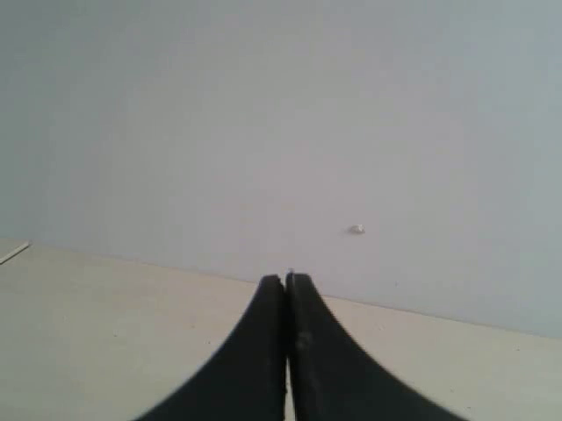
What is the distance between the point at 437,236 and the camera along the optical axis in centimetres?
64.2

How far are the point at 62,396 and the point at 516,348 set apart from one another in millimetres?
627

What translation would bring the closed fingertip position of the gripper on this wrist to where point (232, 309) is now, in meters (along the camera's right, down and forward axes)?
(-0.069, 0.138, 0.501)

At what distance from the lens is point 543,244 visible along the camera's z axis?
63.6 centimetres

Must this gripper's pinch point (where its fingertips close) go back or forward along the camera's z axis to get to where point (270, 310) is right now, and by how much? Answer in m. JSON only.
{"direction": "back", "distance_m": 0.025}

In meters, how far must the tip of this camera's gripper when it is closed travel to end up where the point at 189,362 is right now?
0.421

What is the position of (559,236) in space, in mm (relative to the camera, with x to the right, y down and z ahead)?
(404, 66, 630)

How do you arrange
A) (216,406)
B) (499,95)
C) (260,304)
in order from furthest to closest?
(499,95) > (260,304) > (216,406)

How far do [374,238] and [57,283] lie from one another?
453 mm

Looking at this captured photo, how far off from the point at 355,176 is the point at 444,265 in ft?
0.655

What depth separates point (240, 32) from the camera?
0.559 metres

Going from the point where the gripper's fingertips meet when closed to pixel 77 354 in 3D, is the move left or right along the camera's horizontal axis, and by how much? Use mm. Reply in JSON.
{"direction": "left", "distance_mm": 220}

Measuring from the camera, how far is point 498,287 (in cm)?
66.6

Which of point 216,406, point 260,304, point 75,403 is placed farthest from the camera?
point 75,403

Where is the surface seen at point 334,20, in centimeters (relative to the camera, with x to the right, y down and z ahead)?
(6.9, -21.4, 54.6)

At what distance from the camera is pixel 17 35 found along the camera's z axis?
0.578m

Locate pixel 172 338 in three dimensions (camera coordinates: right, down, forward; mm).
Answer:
(-131, 180, 532)

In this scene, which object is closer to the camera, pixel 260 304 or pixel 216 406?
pixel 216 406

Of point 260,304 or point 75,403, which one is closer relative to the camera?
point 260,304

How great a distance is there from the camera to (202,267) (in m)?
0.689

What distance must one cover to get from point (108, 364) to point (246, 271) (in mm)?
262

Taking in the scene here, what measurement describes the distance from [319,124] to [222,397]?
54.6 cm

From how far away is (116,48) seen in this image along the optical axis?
577mm

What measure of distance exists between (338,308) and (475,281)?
212 mm

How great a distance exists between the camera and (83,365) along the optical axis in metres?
0.458

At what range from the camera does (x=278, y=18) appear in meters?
0.550

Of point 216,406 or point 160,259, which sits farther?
point 160,259
